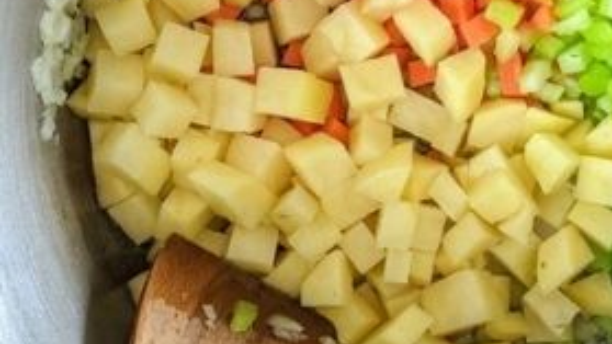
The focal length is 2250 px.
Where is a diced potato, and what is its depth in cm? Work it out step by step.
Pixel: (466, 301)
Edge pixels: (426, 310), (510, 288)
Size in pixels = √((510 - 426)² + (310 - 288)²) = 87 px
True size ≈ 2.7 cm
Distance from the camera = focal length × true size / size in pixels = 2250 × 2.7 / 87 = 69.8 cm
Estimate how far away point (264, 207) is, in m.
0.685
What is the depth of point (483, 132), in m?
0.695
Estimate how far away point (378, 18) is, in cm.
69.2
